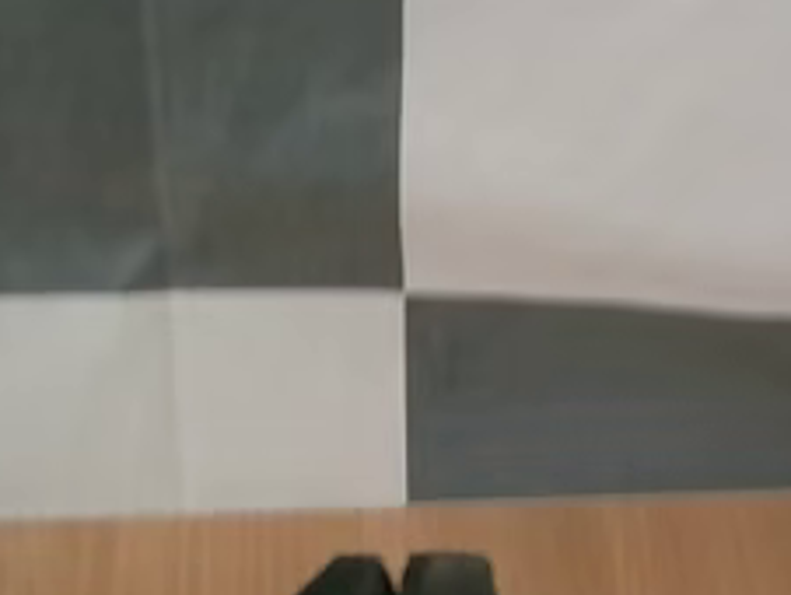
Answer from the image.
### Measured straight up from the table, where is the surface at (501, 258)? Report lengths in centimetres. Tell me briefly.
Its height is 9.3 centimetres.

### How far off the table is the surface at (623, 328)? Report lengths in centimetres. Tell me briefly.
Its height is 6.9 centimetres.

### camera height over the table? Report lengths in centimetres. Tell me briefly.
The camera is at 35.8 centimetres.

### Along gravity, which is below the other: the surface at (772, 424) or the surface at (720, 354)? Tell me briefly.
The surface at (772, 424) is lower.

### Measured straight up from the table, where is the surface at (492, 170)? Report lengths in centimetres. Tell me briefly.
It's 12.4 centimetres up.

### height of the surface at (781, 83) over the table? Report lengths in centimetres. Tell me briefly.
It's 15.9 centimetres up.

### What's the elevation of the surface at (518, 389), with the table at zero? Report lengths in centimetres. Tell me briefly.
It's 4.2 centimetres up.

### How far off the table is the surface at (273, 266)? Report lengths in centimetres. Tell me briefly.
Its height is 8.5 centimetres.

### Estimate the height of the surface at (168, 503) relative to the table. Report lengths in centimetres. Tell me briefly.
Its height is 0.0 centimetres.

